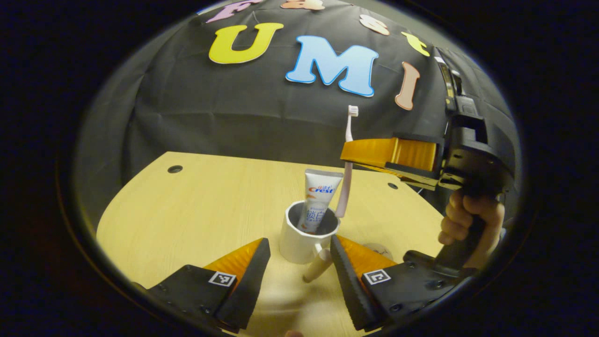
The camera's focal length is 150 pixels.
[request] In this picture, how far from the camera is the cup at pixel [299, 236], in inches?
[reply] It's 7.5 inches away.
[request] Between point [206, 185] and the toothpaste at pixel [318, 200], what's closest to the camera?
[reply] The nearer one is the toothpaste at pixel [318, 200].
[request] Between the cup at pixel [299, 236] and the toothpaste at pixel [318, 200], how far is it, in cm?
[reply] Around 6.5 centimeters.
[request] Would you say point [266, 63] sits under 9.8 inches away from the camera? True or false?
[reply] False
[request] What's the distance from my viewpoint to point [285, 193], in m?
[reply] 0.440 meters, roughly.
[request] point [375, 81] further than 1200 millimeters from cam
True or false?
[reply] False
